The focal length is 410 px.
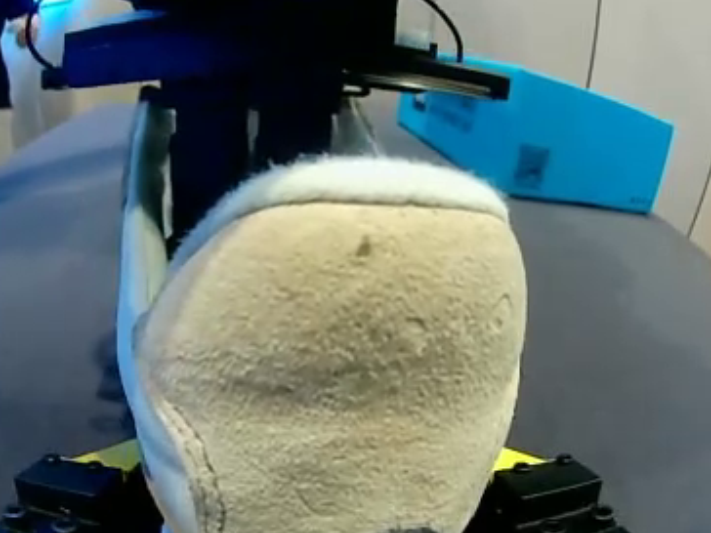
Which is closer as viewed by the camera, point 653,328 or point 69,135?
point 653,328

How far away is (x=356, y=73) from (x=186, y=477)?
3.92 inches

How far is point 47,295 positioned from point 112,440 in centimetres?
12.2

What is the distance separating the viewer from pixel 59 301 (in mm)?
191

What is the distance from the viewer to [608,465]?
14.4 centimetres

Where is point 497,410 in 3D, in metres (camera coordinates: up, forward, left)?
(-0.025, 0.066, -0.025)

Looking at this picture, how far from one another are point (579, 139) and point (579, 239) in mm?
134

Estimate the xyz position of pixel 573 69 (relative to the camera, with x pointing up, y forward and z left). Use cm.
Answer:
(95.5, 163.0, -107.5)

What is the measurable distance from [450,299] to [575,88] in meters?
0.442

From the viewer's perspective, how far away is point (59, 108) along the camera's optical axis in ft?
4.941

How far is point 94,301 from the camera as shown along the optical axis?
19.6 centimetres

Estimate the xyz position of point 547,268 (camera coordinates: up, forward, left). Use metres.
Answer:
(0.000, 0.297, -0.150)

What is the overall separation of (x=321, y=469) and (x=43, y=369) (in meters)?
0.168

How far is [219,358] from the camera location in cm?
5.3

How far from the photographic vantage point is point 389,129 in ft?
2.149

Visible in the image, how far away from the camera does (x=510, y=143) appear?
1.325ft

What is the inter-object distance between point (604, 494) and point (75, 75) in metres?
0.238

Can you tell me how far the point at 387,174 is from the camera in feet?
0.176

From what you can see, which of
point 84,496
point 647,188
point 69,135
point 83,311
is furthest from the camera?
point 69,135

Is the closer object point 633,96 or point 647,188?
point 647,188

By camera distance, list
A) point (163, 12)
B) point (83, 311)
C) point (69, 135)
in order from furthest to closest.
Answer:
point (69, 135), point (83, 311), point (163, 12)

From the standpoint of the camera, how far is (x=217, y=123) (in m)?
0.101

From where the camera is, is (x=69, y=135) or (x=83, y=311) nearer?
(x=83, y=311)
